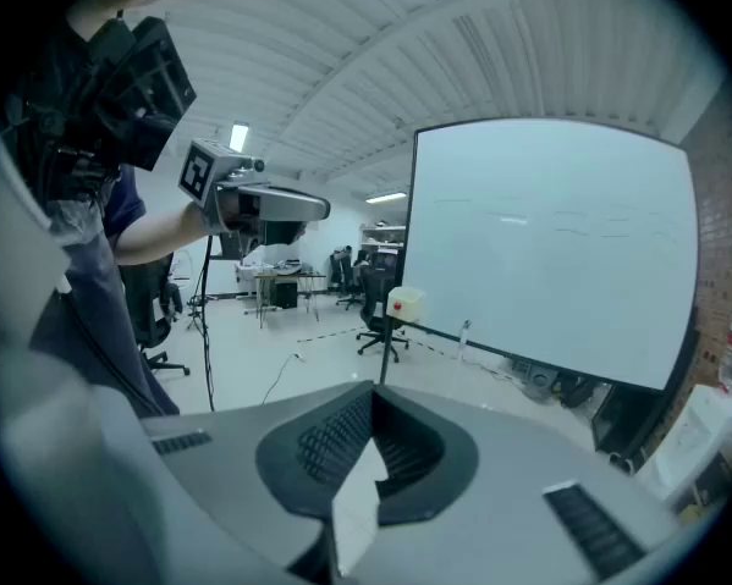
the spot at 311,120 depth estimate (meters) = 1.93
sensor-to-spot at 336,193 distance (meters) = 4.28
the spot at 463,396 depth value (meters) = 1.46
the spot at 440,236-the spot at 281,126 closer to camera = spot at 440,236
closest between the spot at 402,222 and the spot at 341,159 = spot at 341,159
